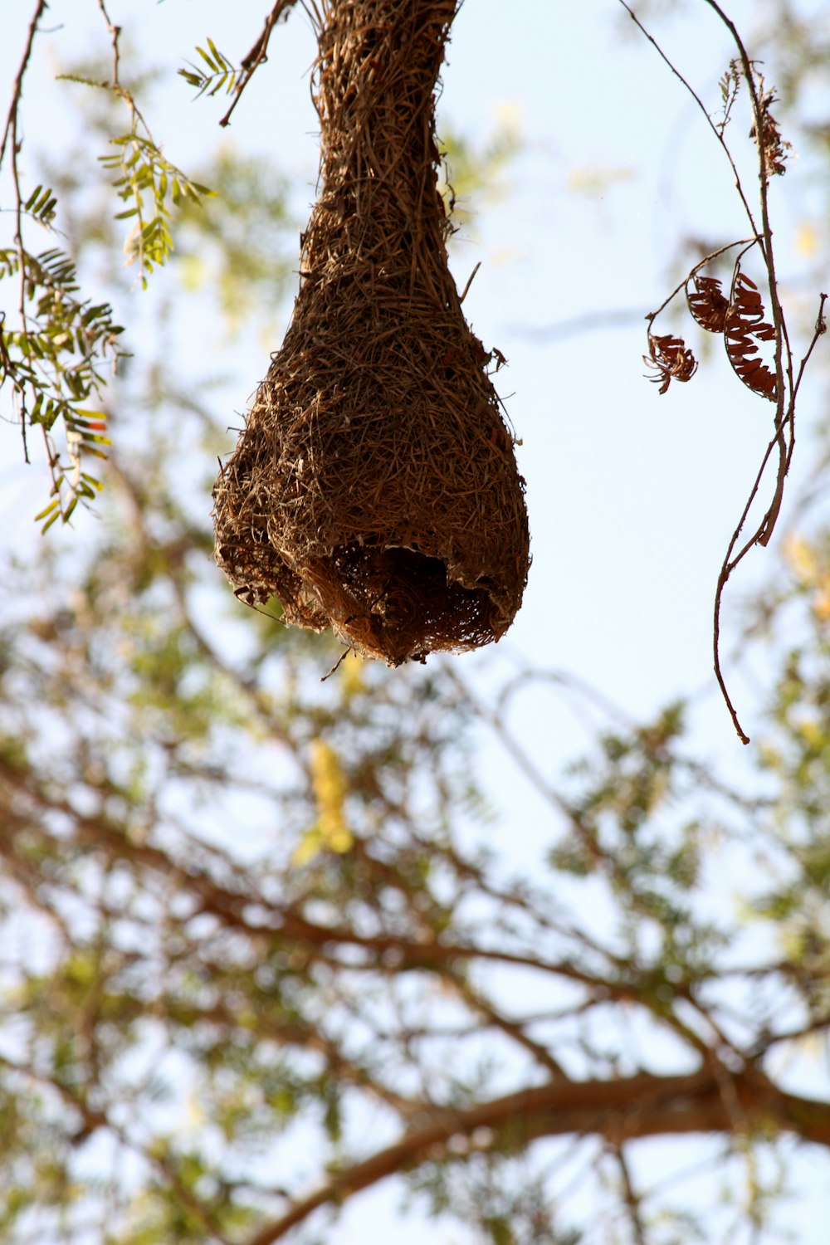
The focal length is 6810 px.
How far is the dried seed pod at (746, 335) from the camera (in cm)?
335.6
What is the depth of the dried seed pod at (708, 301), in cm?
336.9
